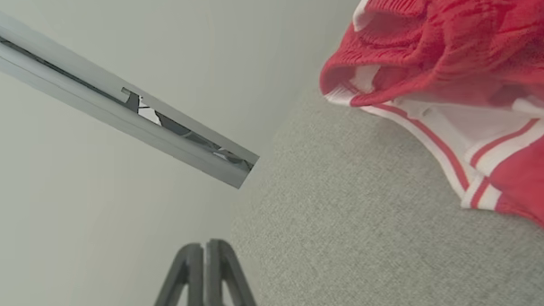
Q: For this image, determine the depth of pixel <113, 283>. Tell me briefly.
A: Somewhere near 782 millimetres.
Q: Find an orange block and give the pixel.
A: I don't see any orange block in this image.
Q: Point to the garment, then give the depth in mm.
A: <532, 27>, 179 millimetres
